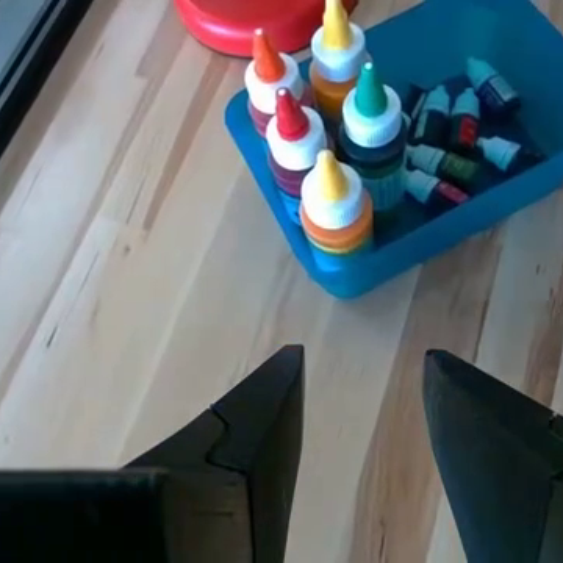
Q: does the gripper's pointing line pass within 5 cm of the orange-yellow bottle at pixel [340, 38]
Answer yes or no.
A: No.
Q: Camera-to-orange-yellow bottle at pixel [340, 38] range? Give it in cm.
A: 24.4 cm.
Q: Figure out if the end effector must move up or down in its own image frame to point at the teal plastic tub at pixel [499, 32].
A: Up.
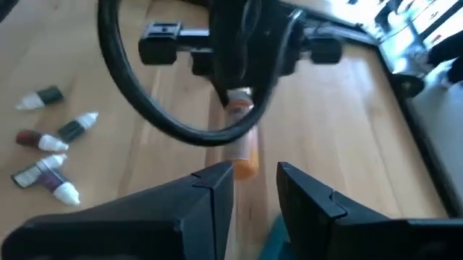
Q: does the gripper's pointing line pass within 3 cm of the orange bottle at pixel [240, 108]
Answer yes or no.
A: Yes.
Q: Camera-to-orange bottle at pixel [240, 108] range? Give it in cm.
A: 25.0 cm.
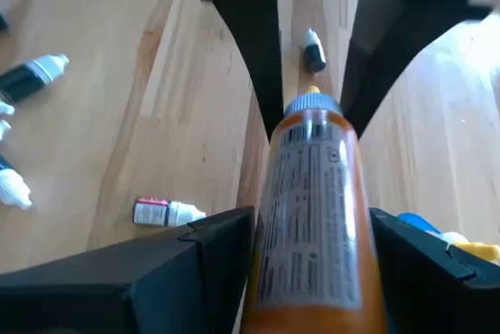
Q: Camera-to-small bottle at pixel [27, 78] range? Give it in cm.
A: 21.1 cm.
